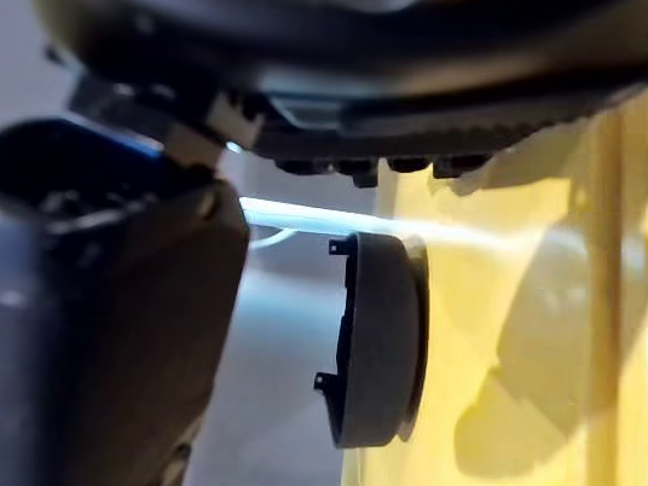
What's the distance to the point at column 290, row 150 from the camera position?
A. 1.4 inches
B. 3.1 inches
B
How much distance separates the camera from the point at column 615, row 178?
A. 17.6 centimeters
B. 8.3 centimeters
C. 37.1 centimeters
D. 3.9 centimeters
B
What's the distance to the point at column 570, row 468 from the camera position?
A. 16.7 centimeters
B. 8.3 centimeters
B
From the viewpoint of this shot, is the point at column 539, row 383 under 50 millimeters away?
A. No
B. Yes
A
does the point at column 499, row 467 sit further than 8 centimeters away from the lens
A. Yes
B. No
A
